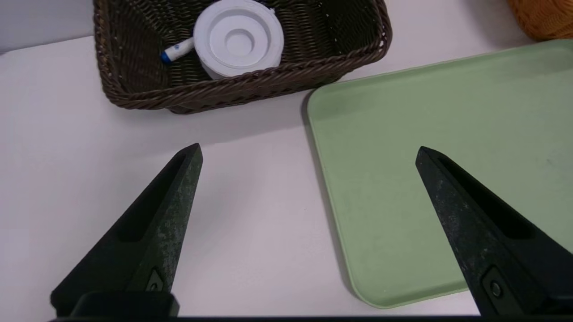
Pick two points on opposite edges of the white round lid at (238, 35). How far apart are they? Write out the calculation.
Real span: about 10.8 cm
Endpoints: (194, 45), (281, 26)
Span in the image = sqrt((281 - 194)^2 + (45 - 26)^2) = 89 px
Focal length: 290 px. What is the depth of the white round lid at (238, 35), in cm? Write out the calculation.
Distance from the camera = focal length * real span / span in the image = 290 * 10.8 / 89 = 35.2 cm
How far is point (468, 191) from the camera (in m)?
0.095
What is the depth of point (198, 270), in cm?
32.4
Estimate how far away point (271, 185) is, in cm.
35.0
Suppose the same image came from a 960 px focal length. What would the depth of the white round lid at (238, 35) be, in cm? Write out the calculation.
Distance from the camera = focal length * real span / span in the image = 960 * 10.8 / 89 = 116.5 cm
